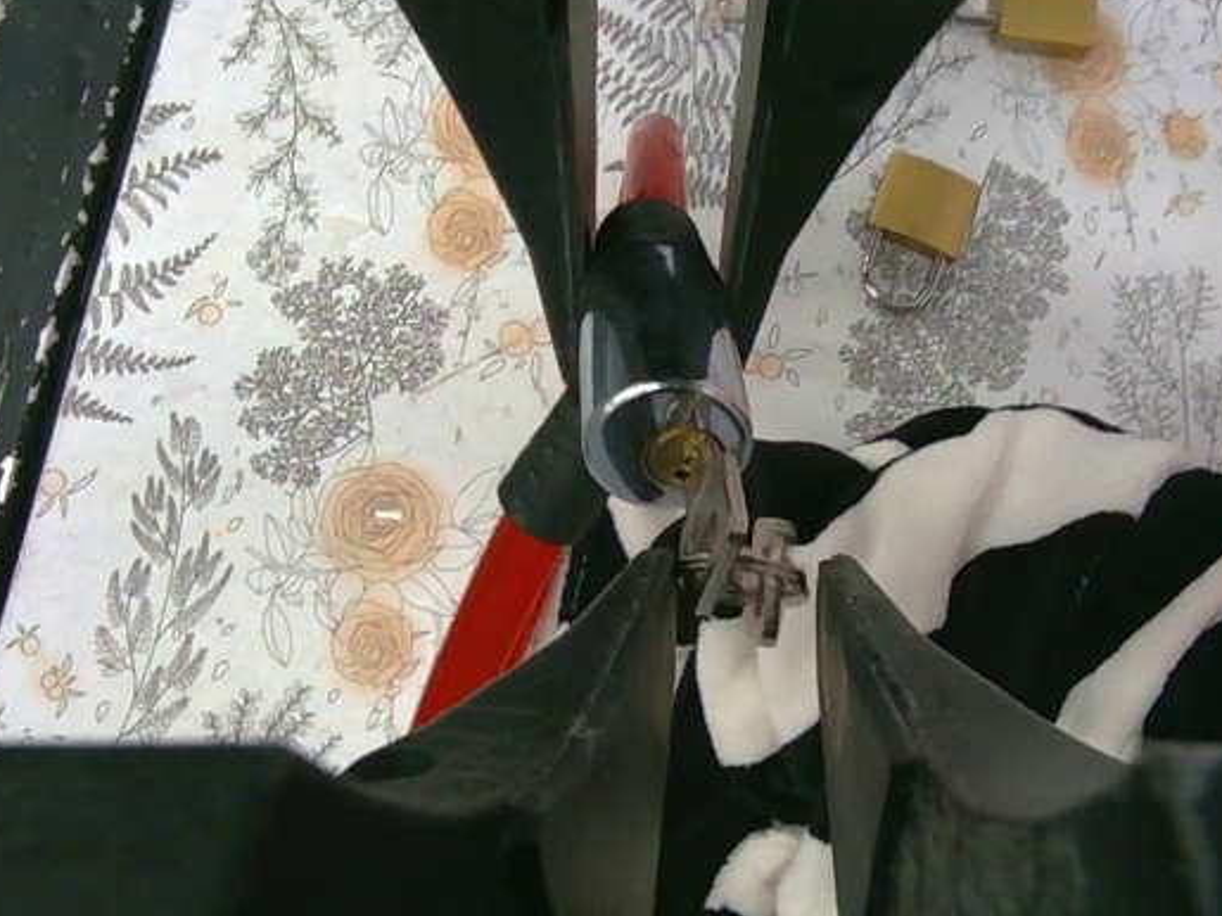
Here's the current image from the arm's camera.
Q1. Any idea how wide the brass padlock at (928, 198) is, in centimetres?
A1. Looks like 3.7cm.

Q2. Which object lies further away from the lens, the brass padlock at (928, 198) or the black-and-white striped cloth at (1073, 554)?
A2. The farther one is the brass padlock.

